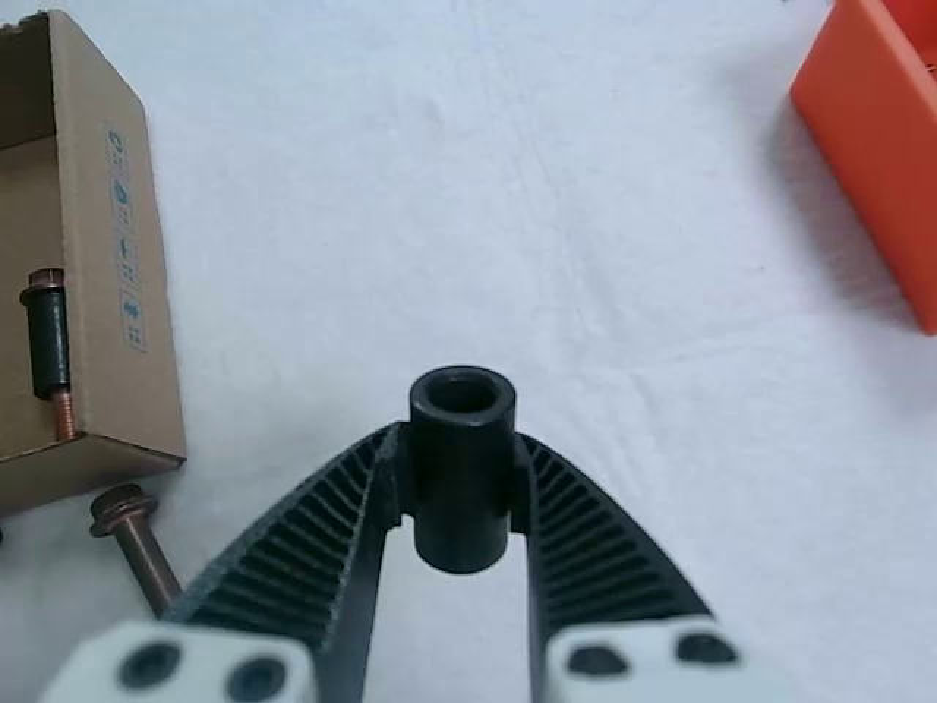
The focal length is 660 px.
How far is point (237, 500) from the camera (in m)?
0.218
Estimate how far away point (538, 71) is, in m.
0.255
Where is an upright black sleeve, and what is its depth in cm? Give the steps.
Location: (463, 466)
Opposite edges: (459, 573), (466, 367)
Span in pixels = sqrt((466 - 459)**2 + (573 - 367)**2) = 206 px
True span ~ 4.3 cm
Depth = focal length * true span / span in pixels = 660 * 4.3 / 206 = 13.8 cm
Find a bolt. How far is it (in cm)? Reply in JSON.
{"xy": [136, 549], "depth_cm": 20.7}
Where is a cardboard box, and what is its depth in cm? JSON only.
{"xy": [91, 264], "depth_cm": 19.8}
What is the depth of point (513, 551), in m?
0.203
